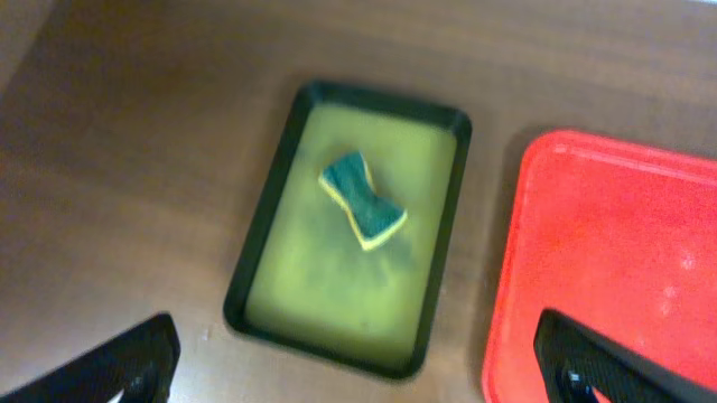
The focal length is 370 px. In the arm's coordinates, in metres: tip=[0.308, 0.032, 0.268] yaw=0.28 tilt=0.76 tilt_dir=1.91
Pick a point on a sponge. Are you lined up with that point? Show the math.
Sponge: at (376, 216)
Spot straight below the gripper: (374, 320)
Offset right in the image ≈ 0.004 m
Offset up in the image ≈ 0.097 m
Image right, in the arm's axes = (cos(yaw), sin(yaw)) = (cos(0.28), sin(0.28)) = (0.961, 0.276)
Image up, in the arm's axes = (-sin(yaw), cos(yaw)) = (-0.276, 0.961)
Move = offset right · image right + offset up · image up = 0.004 · (0.961, 0.276) + 0.097 · (-0.276, 0.961) = (-0.023, 0.094) m
Goal = tip + move = (0.308, 0.032) + (-0.023, 0.094) = (0.285, 0.126) m
Distance to move = √((-0.023)² + 0.094²) = 0.097 m
Lined up (within 0.02 m)? 0.097 ≥ 0.02, so no
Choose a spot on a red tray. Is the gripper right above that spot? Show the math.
Red tray: at (611, 261)
Spot straight below the gripper: (374, 320)
Offset right in the image ≈ 0.238 m
Offset up in the image ≈ 0.056 m
Image right, in the arm's axes = (cos(yaw), sin(yaw)) = (cos(0.28), sin(0.28)) = (0.961, 0.276)
Image up, in the arm's axes = (-sin(yaw), cos(yaw)) = (-0.276, 0.961)
Move = offset right · image right + offset up · image up = 0.238 · (0.961, 0.276) + 0.056 · (-0.276, 0.961) = (0.213, 0.120) m
Goal = tip + move = (0.308, 0.032) + (0.213, 0.120) = (0.521, 0.152) m
Distance to move = √(0.213² + 0.120²) = 0.244 m
Lined up (within 0.02 m)? 0.244 ≥ 0.02, so no
